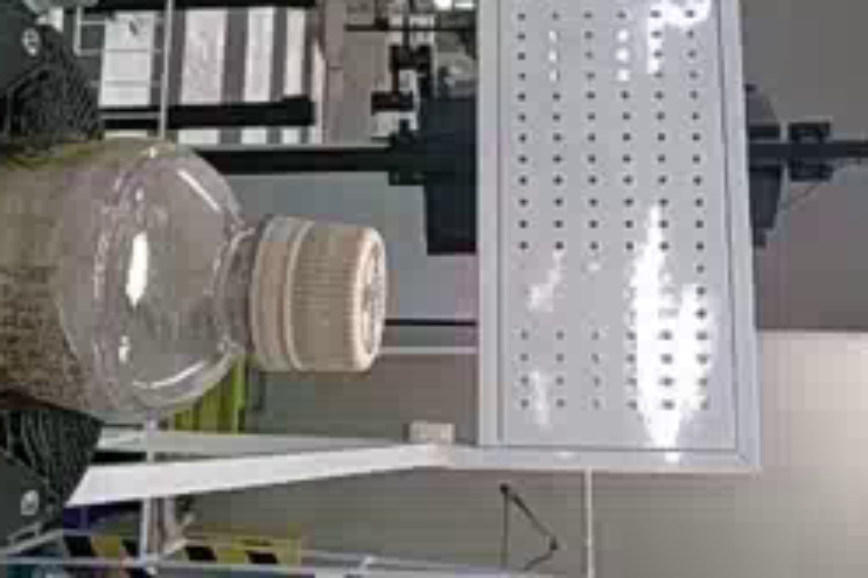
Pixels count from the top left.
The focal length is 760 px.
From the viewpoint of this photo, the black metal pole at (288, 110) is 1.847m away.
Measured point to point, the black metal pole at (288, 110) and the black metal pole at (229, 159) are 0.344m apart.
